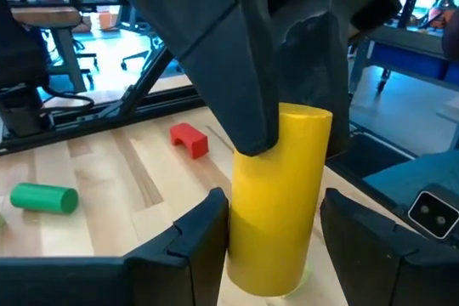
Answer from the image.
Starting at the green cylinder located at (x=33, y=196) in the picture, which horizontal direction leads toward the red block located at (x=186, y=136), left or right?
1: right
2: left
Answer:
1
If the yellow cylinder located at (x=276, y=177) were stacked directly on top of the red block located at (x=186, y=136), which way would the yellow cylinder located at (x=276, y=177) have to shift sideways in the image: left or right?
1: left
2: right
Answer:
1
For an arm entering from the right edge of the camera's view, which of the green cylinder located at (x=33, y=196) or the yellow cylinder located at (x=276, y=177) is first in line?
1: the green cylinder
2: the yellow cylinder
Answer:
2
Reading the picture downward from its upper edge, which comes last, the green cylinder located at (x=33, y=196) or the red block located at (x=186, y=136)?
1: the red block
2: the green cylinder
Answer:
2
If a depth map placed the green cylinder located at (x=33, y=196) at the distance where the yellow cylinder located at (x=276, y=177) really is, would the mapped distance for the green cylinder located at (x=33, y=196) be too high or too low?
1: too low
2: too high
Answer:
1
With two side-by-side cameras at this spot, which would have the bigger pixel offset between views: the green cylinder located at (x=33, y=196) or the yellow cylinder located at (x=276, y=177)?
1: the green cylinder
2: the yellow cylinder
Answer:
2
